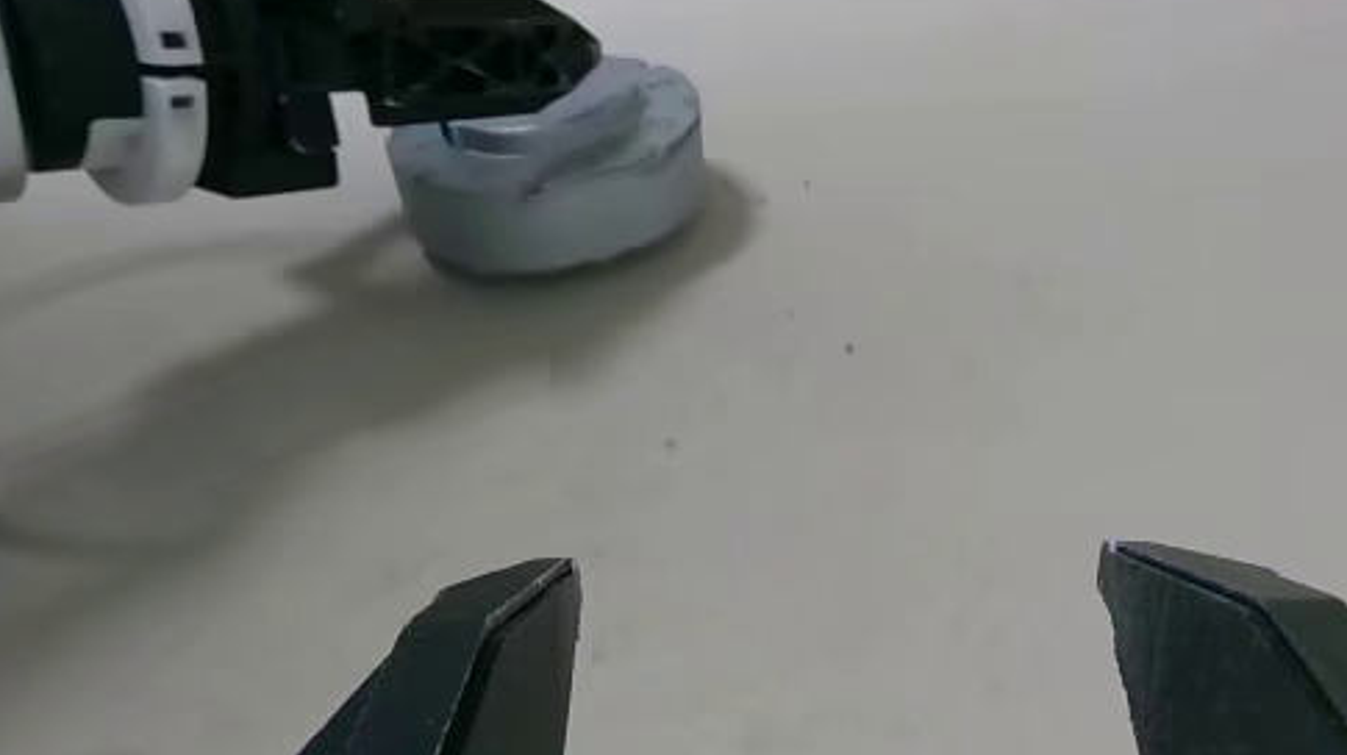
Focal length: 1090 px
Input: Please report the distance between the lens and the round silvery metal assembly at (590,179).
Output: It's 29.2 cm away.
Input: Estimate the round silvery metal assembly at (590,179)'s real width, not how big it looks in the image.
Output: The round silvery metal assembly at (590,179): about 4.1 cm.
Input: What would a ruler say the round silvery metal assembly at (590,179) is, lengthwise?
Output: About 8.7 cm, I think.
